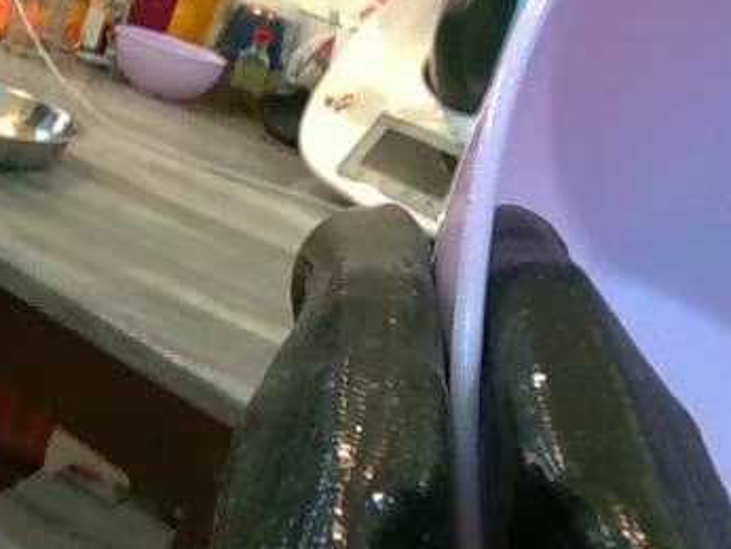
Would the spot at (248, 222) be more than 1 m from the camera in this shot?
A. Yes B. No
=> B.
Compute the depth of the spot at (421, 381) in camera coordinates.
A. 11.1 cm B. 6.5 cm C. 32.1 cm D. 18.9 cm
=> B.
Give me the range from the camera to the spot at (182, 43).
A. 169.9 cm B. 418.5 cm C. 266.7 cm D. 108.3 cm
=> D.
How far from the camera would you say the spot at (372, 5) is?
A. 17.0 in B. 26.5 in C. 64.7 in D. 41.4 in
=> D.
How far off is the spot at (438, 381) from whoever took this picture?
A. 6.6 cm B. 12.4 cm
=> A.
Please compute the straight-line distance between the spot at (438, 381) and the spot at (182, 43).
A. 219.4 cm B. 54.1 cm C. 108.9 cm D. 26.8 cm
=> C.
